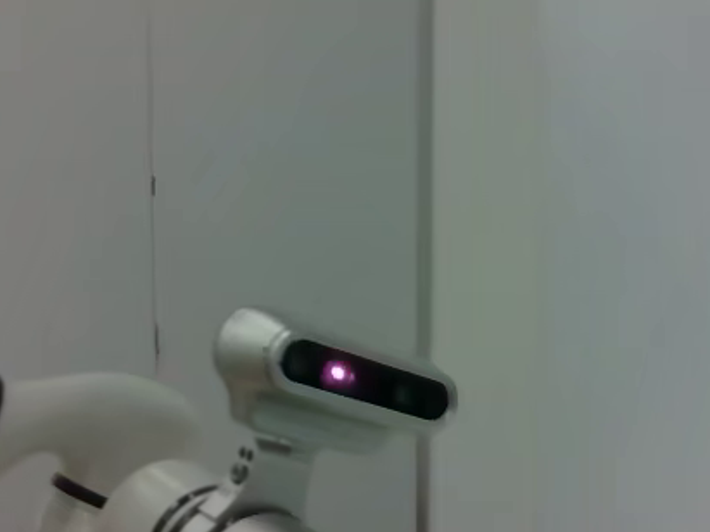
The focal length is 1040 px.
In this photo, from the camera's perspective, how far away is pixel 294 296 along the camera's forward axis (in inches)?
46.57

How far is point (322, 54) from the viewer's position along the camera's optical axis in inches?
45.90

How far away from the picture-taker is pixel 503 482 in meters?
1.01

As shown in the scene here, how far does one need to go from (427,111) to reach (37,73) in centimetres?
41.5

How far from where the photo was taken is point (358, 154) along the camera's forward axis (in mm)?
1180

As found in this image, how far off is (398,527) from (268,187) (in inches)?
16.55

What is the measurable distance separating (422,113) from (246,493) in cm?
84.9

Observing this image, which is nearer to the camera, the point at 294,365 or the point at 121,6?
the point at 294,365

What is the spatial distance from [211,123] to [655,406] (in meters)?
0.60

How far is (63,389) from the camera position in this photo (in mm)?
466

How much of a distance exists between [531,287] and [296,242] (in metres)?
0.33

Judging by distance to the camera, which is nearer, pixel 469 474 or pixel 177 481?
pixel 177 481

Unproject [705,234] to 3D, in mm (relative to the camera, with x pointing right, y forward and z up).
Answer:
(236, 695, 22)

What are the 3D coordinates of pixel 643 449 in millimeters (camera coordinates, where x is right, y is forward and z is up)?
(217, 773, -139)

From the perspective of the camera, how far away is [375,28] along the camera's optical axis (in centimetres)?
117.3

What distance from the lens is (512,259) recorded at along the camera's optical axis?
981 millimetres

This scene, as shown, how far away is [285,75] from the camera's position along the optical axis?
3.808 feet

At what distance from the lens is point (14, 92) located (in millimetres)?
1128

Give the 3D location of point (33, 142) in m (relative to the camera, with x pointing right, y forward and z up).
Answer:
(-0.335, 1.135, 0.128)

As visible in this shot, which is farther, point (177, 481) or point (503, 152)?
point (503, 152)

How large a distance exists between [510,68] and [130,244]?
457 mm
